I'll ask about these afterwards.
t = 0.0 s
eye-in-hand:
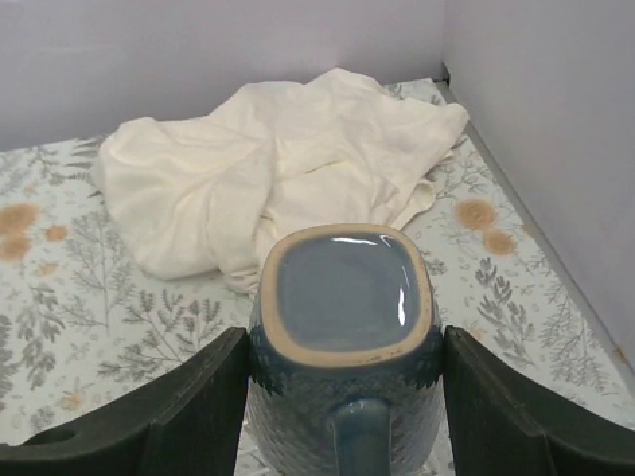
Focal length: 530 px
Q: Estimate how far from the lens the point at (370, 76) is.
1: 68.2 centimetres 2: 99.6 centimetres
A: 1
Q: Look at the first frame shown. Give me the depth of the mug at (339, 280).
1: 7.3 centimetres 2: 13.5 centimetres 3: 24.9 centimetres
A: 2
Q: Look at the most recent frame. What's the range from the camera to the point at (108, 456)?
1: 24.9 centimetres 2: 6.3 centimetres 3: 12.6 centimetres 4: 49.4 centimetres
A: 2
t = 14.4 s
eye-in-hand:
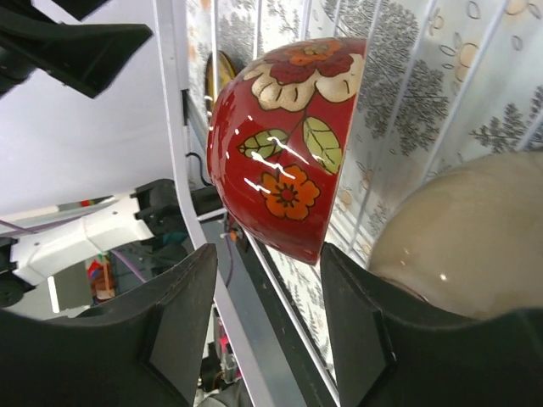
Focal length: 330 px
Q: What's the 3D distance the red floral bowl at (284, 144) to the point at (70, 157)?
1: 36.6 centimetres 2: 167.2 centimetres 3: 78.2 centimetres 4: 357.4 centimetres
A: 3
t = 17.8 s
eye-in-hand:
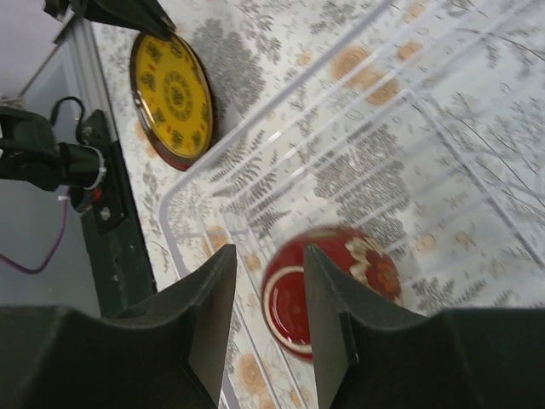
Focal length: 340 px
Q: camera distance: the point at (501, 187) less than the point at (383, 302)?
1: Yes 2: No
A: 2
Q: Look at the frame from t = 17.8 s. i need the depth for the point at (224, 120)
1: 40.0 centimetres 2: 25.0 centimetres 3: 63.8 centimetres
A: 1
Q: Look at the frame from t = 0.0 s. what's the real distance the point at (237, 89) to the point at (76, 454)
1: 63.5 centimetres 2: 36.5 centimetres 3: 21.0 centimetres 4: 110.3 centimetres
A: 1
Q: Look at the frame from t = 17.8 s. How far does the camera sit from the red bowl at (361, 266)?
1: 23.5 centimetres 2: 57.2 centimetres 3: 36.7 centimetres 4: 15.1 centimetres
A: 1
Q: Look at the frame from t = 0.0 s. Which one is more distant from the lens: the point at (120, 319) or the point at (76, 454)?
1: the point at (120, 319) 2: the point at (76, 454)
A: 1
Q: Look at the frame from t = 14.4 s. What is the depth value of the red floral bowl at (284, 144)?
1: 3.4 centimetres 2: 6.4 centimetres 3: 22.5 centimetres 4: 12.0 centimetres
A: 4
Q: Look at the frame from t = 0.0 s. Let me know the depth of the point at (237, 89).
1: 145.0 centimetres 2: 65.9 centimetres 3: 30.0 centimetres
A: 2
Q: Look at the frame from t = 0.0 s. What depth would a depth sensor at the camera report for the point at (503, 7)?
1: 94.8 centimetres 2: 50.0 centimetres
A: 2
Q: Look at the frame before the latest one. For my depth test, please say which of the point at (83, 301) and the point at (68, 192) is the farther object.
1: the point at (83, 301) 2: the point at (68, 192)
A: 1
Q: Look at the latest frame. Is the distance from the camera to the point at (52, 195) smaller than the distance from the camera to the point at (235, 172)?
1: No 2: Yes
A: 1
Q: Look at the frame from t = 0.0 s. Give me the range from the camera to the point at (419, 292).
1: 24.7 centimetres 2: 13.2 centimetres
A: 2
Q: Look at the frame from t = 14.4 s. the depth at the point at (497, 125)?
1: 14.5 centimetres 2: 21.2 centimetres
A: 1
